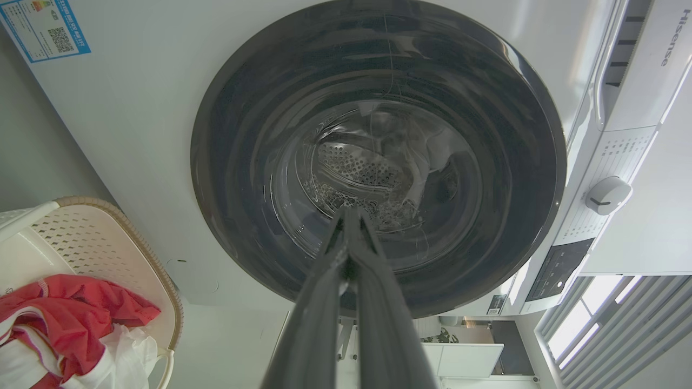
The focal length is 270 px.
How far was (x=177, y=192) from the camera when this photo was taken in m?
0.48

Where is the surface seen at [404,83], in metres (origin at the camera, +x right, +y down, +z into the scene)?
(0.070, -0.147, 0.315)

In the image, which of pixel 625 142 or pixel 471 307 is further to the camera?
pixel 471 307

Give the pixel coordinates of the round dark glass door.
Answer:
(378, 162)

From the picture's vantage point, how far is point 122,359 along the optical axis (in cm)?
35.5

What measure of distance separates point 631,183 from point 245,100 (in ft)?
1.88

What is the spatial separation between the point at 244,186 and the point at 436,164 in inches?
11.44

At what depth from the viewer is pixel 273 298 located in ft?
1.98

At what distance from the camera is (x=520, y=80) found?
276 mm

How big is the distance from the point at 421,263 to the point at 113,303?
0.51 m

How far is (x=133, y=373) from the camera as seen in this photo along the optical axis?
0.37 m

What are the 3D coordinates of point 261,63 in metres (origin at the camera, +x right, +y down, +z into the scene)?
(-0.099, -0.166, 0.303)

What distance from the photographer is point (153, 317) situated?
427 mm

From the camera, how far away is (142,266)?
42.0 cm

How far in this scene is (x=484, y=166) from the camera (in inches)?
14.06

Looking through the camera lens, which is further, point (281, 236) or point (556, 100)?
point (281, 236)

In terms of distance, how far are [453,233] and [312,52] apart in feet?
1.10
